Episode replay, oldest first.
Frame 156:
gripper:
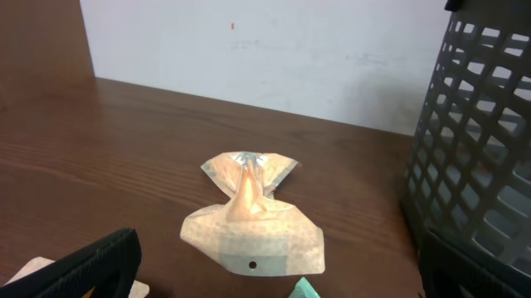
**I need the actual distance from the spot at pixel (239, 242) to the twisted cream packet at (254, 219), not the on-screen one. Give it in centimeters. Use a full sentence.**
Between the spot at pixel (239, 242) and the twisted cream packet at (254, 219), the distance is 2.6 centimetres.

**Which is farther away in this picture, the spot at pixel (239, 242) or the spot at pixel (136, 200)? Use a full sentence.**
In terms of distance to the camera, between the spot at pixel (239, 242) and the spot at pixel (136, 200) the larger belongs to the spot at pixel (136, 200).

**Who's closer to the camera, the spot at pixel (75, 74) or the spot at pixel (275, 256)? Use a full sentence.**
Checking the spot at pixel (75, 74) against the spot at pixel (275, 256), the one with less depth is the spot at pixel (275, 256).

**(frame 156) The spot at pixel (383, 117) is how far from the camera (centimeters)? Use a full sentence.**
The spot at pixel (383, 117) is at a depth of 58.4 centimetres.

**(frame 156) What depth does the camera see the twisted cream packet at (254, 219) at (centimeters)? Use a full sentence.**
From where the picture was taken, the twisted cream packet at (254, 219) is about 27.1 centimetres away.

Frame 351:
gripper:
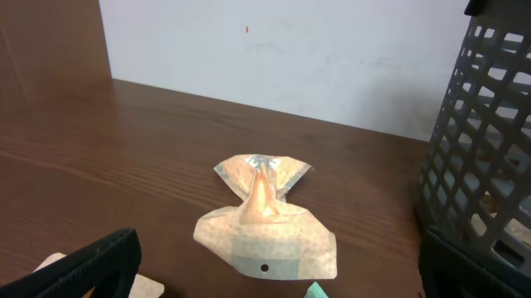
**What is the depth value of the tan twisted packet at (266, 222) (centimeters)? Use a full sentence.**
The tan twisted packet at (266, 222) appears at a camera distance of 27.2 centimetres.

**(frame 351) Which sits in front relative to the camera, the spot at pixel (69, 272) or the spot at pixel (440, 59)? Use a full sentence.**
Between the spot at pixel (440, 59) and the spot at pixel (69, 272), the nearer to the camera turns out to be the spot at pixel (69, 272).

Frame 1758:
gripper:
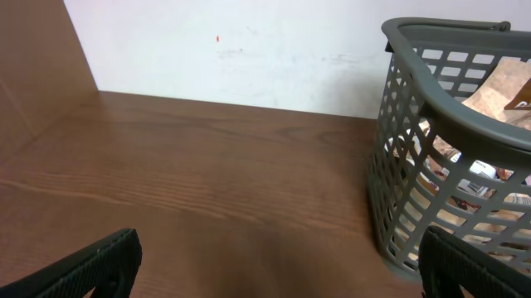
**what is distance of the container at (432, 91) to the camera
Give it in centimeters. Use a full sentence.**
In camera coordinates, the container at (432, 91) has a depth of 21.0 centimetres.

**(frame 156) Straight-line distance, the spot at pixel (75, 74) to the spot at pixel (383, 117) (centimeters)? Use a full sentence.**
The distance separating the spot at pixel (75, 74) and the spot at pixel (383, 117) is roughly 70.1 centimetres.

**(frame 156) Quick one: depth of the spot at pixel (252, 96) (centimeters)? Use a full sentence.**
The spot at pixel (252, 96) has a depth from the camera of 61.7 centimetres.

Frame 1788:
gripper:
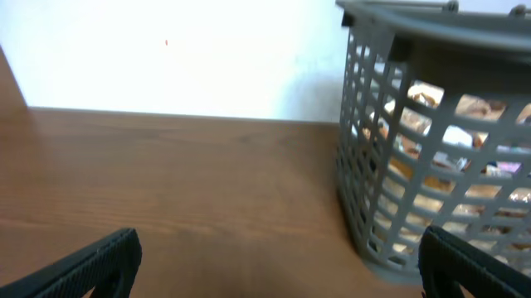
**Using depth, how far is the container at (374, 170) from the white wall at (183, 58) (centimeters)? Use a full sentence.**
The 3D distance between the container at (374, 170) and the white wall at (183, 58) comes to 47.2 centimetres.

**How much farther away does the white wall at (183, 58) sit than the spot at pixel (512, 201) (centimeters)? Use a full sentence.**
Measured from the camera, the white wall at (183, 58) sits behind the spot at pixel (512, 201) by 36.4 centimetres.

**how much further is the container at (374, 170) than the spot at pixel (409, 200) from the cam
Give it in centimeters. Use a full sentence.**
The additional distance from the camera to the container at (374, 170), beyond the spot at pixel (409, 200), is 4.6 centimetres.

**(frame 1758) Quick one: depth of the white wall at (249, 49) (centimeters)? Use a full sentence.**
The image puts the white wall at (249, 49) at a depth of 61.0 centimetres.

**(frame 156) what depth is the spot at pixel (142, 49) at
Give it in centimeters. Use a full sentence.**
From where the picture was taken, the spot at pixel (142, 49) is about 61.3 centimetres away.

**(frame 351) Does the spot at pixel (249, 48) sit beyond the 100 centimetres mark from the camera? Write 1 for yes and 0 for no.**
0

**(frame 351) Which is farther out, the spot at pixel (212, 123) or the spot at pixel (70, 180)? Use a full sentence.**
Of the spot at pixel (212, 123) and the spot at pixel (70, 180), the one farther from the camera is the spot at pixel (212, 123).

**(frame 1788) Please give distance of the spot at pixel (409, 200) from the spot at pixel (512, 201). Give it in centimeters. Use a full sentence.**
distance from the spot at pixel (409, 200) to the spot at pixel (512, 201) is roughly 7.6 centimetres

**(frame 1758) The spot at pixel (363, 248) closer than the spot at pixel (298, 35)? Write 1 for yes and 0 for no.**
1

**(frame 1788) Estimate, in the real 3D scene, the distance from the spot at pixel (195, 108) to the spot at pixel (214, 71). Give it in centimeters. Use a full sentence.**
The actual distance between the spot at pixel (195, 108) and the spot at pixel (214, 71) is close to 10.2 centimetres.

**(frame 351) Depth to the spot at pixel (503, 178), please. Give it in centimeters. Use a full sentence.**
The depth of the spot at pixel (503, 178) is 21.2 centimetres.

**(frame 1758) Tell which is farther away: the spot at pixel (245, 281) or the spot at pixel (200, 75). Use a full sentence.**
Depth comparison of the spot at pixel (245, 281) and the spot at pixel (200, 75): the farther is the spot at pixel (200, 75).

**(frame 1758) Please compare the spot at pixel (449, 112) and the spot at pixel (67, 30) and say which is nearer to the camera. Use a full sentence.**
Checking the spot at pixel (449, 112) against the spot at pixel (67, 30), the one with less depth is the spot at pixel (449, 112).

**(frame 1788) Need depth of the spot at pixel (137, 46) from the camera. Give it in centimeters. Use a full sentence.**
The spot at pixel (137, 46) sits 56.4 centimetres from the camera.

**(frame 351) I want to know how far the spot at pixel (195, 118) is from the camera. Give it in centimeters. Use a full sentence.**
Relative to the camera, the spot at pixel (195, 118) sits at a depth of 54.8 centimetres.

